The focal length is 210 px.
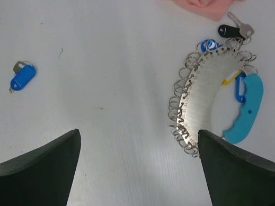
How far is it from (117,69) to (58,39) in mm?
108

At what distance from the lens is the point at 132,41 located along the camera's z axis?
1.108ft

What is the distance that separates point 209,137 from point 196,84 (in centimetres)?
21.9

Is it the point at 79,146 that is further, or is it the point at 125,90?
the point at 125,90

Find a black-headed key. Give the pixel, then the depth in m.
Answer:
(231,31), 0.334 m

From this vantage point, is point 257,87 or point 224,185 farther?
point 257,87

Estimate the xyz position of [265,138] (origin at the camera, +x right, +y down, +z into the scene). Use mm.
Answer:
(208, 58, 326)

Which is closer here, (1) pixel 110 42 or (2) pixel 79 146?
(2) pixel 79 146

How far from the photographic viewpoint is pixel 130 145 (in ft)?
1.075

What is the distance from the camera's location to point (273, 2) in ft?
1.111

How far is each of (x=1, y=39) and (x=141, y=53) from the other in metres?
0.228

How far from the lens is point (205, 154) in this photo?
13.3cm

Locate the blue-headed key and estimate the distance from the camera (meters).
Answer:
(23, 77), 0.330 meters

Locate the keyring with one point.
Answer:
(205,93)

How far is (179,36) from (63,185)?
0.292 m

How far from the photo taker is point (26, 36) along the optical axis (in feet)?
1.116

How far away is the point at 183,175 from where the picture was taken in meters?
0.324

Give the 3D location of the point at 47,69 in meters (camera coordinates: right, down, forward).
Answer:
(-0.145, -0.054, 0.336)

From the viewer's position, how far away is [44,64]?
0.337 m

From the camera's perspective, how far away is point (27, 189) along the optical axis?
0.264 ft
